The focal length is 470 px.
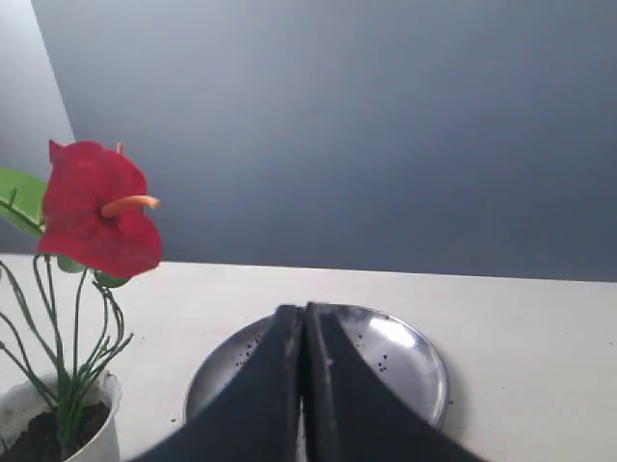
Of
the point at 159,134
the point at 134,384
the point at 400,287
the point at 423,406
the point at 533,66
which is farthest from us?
the point at 159,134

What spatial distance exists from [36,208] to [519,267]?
0.888m

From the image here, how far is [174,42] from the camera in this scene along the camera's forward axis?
92.9 cm

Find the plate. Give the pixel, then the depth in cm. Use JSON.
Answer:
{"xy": [406, 361], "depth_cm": 49.7}

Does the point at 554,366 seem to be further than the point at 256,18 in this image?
No

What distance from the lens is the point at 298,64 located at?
0.903m

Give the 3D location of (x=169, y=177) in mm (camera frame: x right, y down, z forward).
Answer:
(-310, -76, 1068)

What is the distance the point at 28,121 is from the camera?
1.103 metres

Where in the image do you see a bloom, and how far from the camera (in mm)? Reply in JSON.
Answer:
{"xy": [94, 212], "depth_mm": 275}

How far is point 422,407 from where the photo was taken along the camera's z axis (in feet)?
1.436

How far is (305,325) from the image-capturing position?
0.102 meters

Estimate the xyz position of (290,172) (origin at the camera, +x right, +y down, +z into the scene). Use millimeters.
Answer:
(-35, -82, 1004)

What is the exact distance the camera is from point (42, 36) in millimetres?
993

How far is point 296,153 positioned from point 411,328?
53.8cm

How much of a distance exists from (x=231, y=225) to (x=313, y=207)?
201mm

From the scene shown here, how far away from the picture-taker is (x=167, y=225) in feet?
3.691

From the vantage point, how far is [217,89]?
3.134 ft

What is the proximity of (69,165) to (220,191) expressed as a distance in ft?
2.583

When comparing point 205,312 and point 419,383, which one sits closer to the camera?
point 419,383
